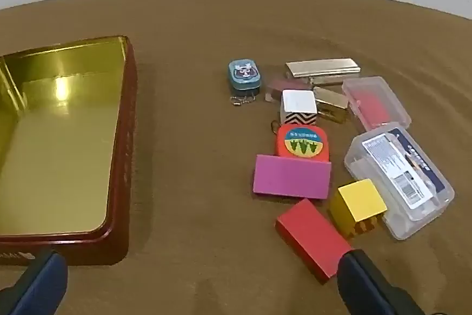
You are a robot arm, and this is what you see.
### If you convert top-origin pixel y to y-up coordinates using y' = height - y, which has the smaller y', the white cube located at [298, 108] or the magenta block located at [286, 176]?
The magenta block.

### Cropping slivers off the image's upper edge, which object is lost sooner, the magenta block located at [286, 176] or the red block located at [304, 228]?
The magenta block.

